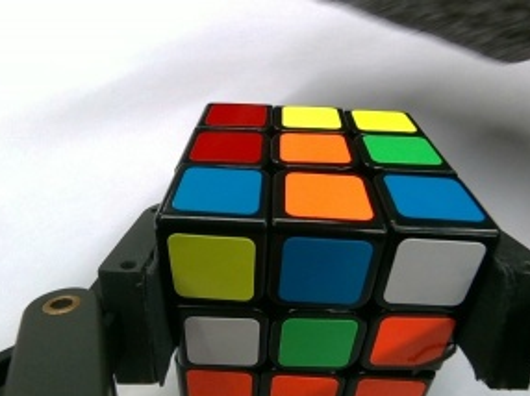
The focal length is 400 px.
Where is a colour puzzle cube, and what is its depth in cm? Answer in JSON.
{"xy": [327, 230], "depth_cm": 5.9}
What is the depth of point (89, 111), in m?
0.197
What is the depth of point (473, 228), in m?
0.060
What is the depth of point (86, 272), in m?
0.139
